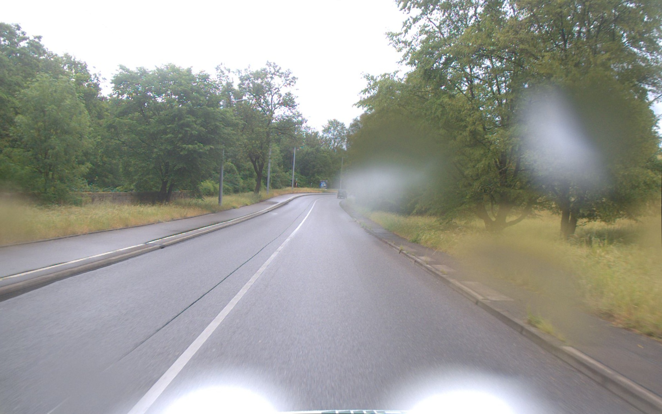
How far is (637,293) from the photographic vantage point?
743 cm

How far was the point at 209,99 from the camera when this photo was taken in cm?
4601

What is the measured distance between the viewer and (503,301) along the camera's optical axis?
861 cm

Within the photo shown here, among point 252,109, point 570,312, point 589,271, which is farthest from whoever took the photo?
point 252,109

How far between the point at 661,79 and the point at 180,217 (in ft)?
77.8

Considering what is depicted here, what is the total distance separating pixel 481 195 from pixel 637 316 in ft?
52.8

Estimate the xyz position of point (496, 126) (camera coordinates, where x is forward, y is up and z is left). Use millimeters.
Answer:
(22218, 2937, -6391)

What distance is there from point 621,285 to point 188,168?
33.9 meters

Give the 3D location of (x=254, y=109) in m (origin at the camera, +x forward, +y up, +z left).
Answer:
(63.57, 10.26, 9.33)

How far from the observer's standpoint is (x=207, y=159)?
133 feet

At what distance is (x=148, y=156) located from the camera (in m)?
38.9

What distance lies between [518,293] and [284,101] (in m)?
61.9

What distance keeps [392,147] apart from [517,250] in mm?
15411

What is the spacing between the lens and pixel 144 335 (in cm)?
644

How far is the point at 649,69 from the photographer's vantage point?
814 inches

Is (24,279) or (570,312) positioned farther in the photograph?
(24,279)

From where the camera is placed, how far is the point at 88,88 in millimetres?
77649

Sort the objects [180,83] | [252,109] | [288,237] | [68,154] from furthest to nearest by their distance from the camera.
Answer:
[252,109], [180,83], [68,154], [288,237]

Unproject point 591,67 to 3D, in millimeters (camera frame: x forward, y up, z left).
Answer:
(18370, 4268, -8430)

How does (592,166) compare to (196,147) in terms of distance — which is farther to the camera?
(196,147)

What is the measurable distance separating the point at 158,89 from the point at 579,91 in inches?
1140

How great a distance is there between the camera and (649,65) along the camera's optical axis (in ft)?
67.1

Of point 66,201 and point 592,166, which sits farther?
point 66,201
